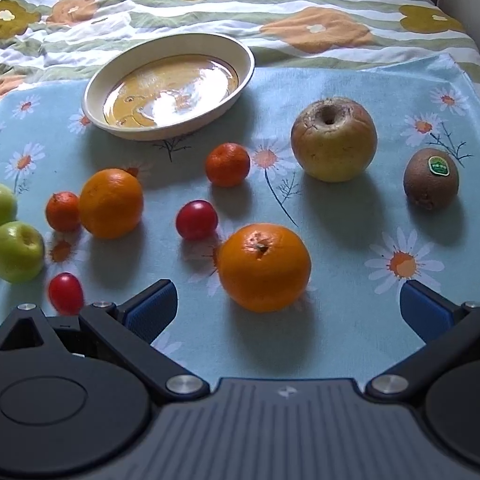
1. On a centred gripper, which side is a bumper pad against the kiwi least needed, right or left?
left
2. Trimming the image from the top edge downward, which of the kiwi or the small orange at column 264, row 259 stays visible longer?
the small orange
3. Should the camera pan left to bring the kiwi to the centre of the shot?
no
4. After turning the picture upside down, would the small orange at column 264, row 259 end up nearer the bottom edge than the kiwi?
no
